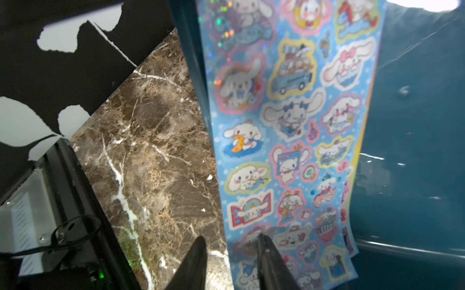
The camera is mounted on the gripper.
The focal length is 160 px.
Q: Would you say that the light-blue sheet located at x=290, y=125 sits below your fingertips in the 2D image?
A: No.
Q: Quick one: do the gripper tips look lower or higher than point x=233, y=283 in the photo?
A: The gripper tips are higher in the photo.
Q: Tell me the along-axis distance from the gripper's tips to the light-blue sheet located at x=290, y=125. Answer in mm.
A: 9 mm in the pointing direction.
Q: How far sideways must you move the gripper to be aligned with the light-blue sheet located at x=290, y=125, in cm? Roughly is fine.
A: Roughly 3 cm to the right.
